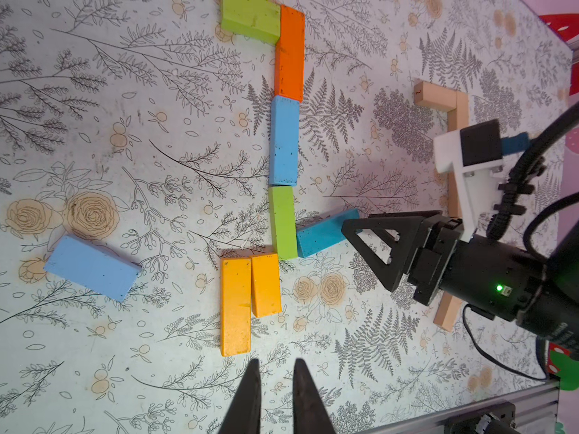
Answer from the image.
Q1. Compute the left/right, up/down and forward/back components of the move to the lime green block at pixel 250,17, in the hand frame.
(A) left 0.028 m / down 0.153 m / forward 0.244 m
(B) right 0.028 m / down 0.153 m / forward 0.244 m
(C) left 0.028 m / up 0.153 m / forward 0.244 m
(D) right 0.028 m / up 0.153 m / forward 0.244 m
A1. C

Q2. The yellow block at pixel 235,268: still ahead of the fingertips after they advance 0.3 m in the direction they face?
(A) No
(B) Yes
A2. A

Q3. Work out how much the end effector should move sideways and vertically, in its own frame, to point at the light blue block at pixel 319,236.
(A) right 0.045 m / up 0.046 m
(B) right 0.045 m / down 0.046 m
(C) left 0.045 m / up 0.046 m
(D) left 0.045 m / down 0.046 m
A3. B

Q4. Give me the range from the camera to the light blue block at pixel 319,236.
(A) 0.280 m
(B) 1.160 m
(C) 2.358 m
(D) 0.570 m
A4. A

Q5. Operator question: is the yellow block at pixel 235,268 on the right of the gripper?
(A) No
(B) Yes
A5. A

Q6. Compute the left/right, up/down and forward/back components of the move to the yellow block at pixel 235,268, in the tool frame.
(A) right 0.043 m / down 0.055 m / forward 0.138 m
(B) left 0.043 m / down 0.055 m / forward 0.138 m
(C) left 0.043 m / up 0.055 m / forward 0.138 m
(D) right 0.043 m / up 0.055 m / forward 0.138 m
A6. B

